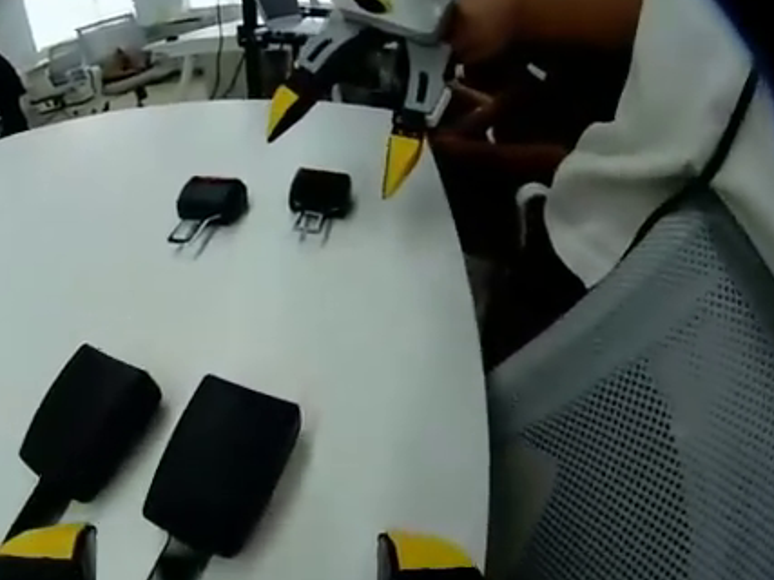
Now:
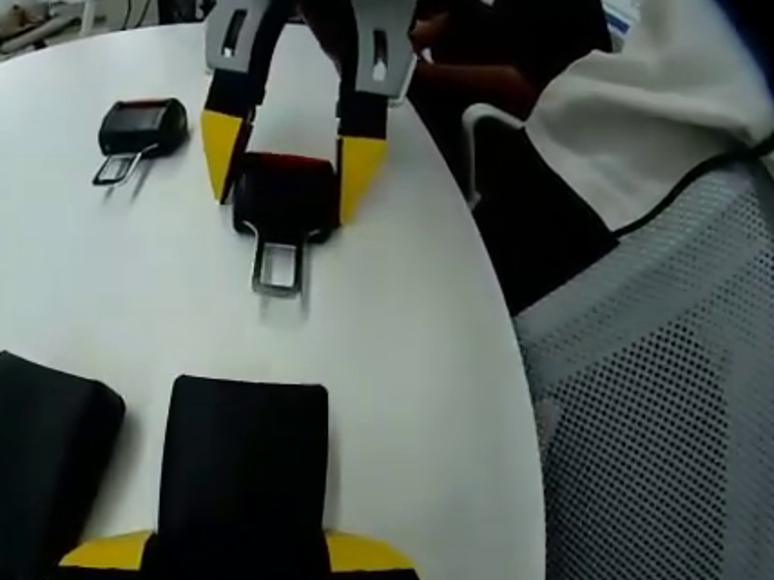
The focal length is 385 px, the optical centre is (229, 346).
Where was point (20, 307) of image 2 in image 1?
[100, 320]
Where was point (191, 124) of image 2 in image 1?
[250, 198]
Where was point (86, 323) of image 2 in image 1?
[146, 338]
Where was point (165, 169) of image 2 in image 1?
[226, 234]
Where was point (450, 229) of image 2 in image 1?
[448, 296]
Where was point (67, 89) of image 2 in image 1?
[156, 151]
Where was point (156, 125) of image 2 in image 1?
[222, 199]
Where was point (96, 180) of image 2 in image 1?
[170, 238]
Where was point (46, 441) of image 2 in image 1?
[102, 402]
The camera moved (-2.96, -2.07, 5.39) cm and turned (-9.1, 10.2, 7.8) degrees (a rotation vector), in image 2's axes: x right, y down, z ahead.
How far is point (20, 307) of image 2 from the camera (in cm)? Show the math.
In image 1: (100, 320)
Lens distortion: too large to triangulate
Depth ≈ 16.9 cm
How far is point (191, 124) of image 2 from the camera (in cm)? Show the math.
In image 1: (250, 198)
Lens distortion: too large to triangulate
Depth ≈ 24.0 cm
